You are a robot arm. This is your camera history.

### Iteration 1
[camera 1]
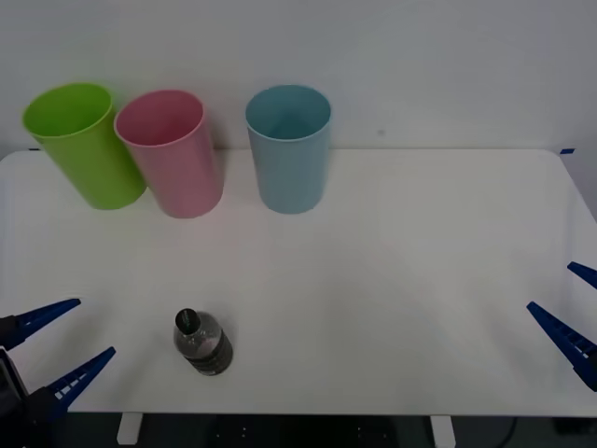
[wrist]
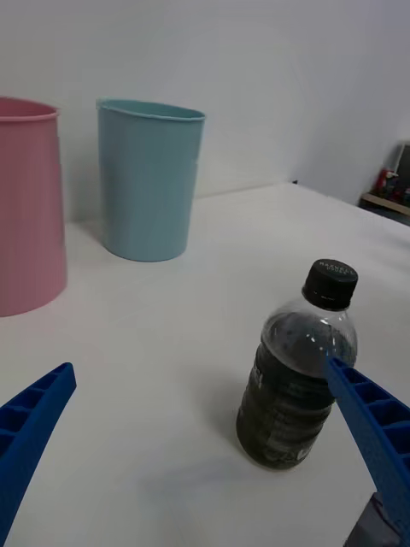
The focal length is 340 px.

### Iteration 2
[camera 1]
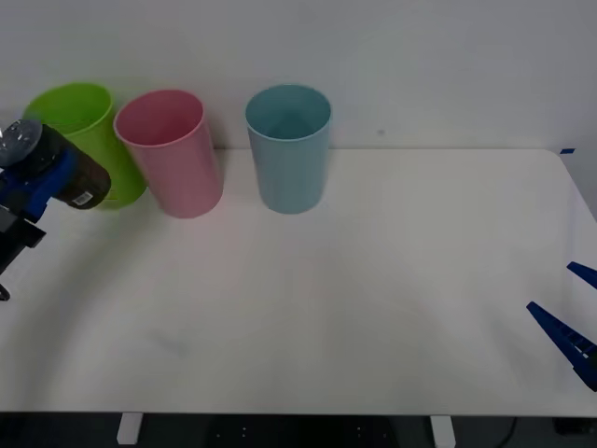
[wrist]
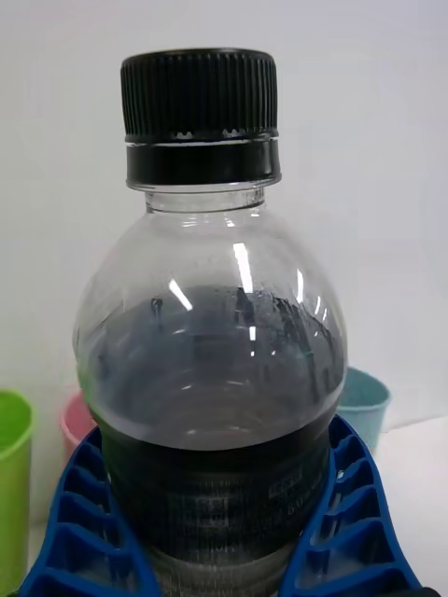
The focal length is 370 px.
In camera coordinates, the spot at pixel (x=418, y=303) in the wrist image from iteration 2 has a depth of 711 mm.
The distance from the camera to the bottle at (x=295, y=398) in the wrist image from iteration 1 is 237 mm.
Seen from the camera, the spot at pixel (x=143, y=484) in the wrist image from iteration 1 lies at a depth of 257 mm.
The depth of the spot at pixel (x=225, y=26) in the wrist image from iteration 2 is 416 mm.
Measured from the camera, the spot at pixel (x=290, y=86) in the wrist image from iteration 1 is 853 mm away.
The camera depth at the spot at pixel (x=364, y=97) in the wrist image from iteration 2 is 525 mm.
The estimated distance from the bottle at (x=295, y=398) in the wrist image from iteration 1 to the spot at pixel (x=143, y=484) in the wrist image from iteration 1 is 135 mm.
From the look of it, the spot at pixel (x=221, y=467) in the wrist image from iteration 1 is 278 mm from the camera.
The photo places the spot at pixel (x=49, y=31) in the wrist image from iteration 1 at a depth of 468 mm.
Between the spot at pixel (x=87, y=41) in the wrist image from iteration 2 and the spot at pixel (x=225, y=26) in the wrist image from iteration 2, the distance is 156 mm.
